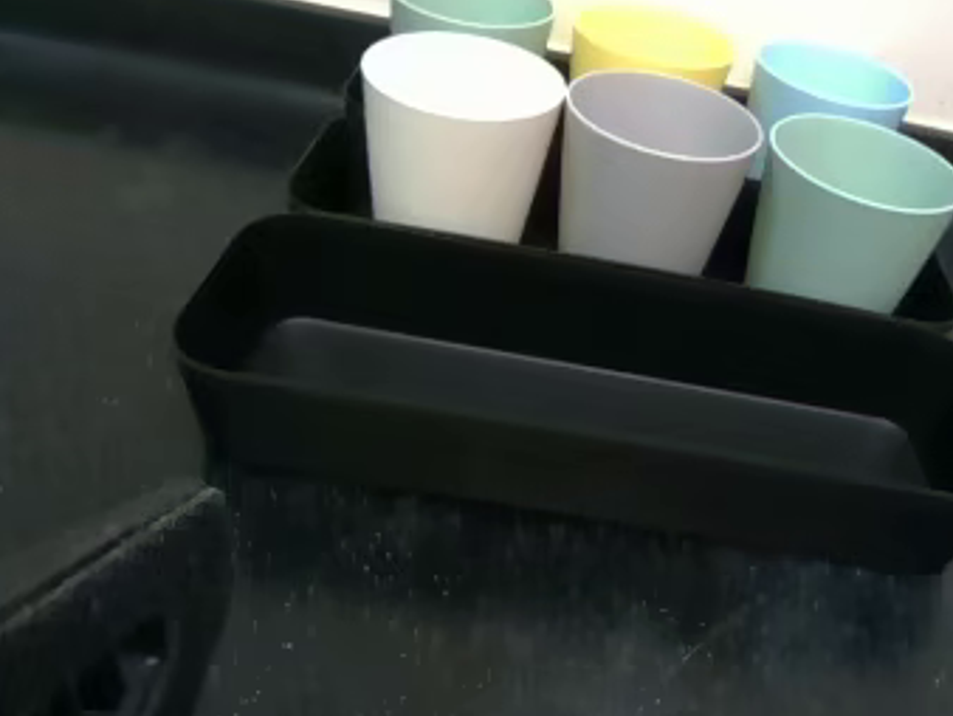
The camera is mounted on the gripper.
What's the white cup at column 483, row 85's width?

66 mm

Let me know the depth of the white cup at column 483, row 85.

370 mm

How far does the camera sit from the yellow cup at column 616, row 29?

445 mm

